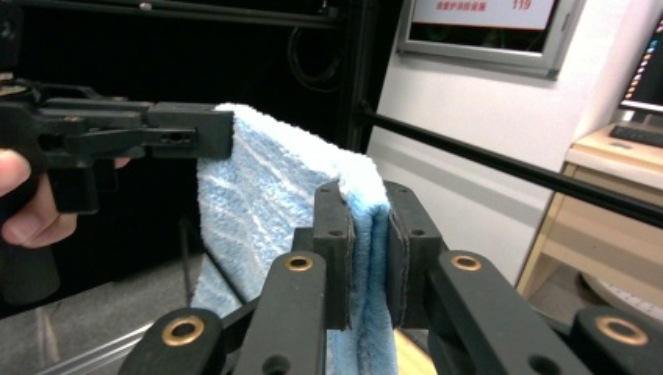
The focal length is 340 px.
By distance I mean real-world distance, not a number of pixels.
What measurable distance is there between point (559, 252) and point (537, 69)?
0.627m

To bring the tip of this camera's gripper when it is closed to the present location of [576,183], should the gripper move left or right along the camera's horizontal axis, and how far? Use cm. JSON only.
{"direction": "right", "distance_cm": 58.7}

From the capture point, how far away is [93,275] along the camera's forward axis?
1191 millimetres

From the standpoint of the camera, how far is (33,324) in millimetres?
1160

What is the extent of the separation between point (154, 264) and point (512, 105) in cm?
146.7

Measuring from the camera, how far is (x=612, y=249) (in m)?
1.063

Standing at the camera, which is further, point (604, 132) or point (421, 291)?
point (604, 132)

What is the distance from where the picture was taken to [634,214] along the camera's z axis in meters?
0.740

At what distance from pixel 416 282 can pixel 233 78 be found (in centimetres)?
122.5

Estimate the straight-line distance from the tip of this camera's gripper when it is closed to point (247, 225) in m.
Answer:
0.093

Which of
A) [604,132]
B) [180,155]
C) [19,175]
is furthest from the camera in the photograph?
[604,132]

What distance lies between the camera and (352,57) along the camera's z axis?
1.223 metres

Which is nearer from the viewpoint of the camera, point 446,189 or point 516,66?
point 516,66

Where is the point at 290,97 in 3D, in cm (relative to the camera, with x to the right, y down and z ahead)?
(-15.9, -36.3, 135.3)

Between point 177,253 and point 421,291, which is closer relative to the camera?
point 421,291

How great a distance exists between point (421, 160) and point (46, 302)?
146.2 centimetres

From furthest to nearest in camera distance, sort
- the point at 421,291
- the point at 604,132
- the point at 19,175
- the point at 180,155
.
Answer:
the point at 604,132, the point at 180,155, the point at 19,175, the point at 421,291

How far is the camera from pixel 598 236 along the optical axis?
1.082 metres

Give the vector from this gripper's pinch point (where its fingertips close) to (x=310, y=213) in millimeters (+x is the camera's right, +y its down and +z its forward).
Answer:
(-17, 2, 28)

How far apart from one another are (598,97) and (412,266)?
1.308 metres

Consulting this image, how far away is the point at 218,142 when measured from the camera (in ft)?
0.575

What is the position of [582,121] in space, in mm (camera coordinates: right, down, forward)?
(774, -207, 1031)

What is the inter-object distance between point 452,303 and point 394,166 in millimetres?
1566

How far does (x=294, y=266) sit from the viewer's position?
0.229 feet

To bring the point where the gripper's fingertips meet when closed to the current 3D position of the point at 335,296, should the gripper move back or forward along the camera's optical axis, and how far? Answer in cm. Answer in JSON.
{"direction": "back", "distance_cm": 3.4}

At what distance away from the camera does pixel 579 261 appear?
1.138 meters

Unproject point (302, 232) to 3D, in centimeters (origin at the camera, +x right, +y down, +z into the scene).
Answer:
(-0.7, 1.1, 9.0)
